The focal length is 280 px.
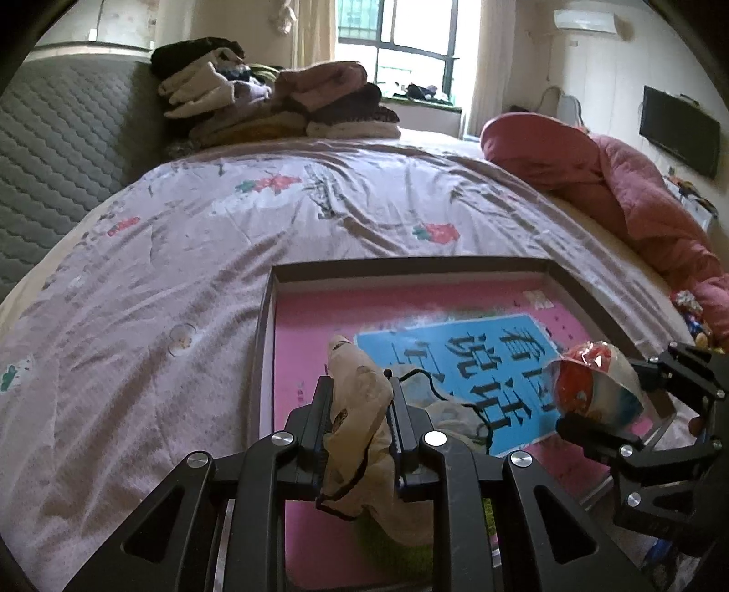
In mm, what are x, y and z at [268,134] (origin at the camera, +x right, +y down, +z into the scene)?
(-351, -685, 881)

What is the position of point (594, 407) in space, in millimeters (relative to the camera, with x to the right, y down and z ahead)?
(121, 49, 102)

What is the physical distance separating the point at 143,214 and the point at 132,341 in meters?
0.313

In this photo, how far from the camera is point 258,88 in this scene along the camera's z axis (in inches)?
33.94

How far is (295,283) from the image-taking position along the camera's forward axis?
22.9 centimetres

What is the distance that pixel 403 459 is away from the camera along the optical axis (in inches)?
2.71

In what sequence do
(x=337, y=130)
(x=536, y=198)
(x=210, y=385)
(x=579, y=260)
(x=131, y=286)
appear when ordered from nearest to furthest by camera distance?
(x=210, y=385)
(x=131, y=286)
(x=579, y=260)
(x=536, y=198)
(x=337, y=130)

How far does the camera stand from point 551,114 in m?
2.002

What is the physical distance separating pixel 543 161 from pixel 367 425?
0.855 m

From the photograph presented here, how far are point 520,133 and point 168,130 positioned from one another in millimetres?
1271

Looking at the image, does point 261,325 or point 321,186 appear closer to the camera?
point 261,325

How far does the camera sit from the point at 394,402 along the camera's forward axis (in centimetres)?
9.5

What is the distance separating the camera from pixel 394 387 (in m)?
0.104

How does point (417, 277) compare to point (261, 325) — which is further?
point (417, 277)

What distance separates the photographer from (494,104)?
2008mm

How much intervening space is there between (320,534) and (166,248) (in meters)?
0.330

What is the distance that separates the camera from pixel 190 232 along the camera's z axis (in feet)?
0.992

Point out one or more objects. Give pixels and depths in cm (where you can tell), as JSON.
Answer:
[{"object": "shallow box tray", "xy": [269, 329], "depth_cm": 18.7}, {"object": "red duvet", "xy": [616, 191]}, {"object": "lilac quilt", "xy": [182, 273], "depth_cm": 24.1}, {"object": "plastic-wrapped ball-shaped snack", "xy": [592, 387], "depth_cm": 10.4}]
